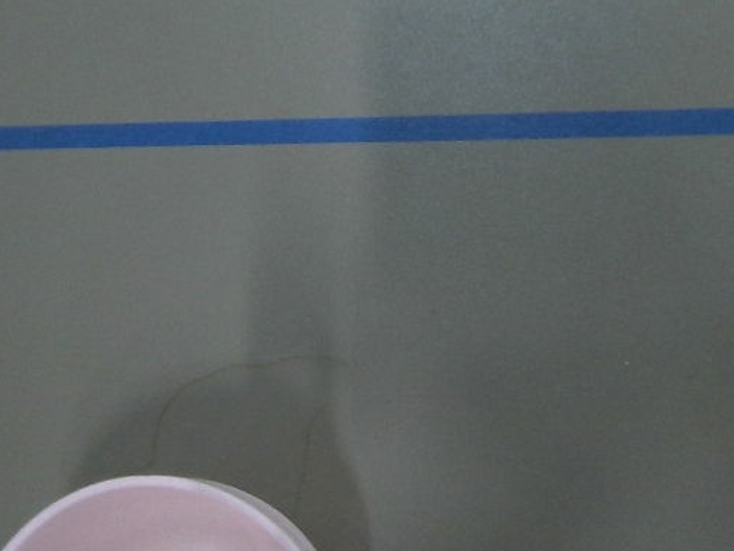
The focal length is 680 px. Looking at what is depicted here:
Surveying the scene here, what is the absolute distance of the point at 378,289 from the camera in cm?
25.6

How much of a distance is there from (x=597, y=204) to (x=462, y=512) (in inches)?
4.84

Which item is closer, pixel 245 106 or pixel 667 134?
pixel 667 134

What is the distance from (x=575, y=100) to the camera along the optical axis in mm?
253

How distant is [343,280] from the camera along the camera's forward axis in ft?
0.849

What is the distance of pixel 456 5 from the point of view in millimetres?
265

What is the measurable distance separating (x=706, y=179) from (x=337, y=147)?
13.7 centimetres

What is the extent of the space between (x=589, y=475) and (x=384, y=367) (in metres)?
0.083

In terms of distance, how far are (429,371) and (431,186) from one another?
0.070 m

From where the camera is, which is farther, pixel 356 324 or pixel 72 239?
pixel 72 239

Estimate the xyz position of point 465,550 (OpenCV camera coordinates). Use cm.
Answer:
(3.5, 9.9, 23.9)

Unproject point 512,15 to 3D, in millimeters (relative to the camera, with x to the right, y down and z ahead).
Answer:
(56, -100, 260)

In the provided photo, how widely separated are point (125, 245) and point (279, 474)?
0.109 meters

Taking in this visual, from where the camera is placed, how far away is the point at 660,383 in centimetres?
23.6

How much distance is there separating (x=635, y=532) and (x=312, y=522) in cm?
11.6

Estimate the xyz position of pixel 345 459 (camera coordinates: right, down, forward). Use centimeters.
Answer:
(-0.8, 6.9, 25.0)

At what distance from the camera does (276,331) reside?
26.0 centimetres

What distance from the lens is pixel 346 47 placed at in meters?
0.270

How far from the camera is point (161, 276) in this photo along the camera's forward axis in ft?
0.887

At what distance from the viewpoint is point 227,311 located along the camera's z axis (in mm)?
265
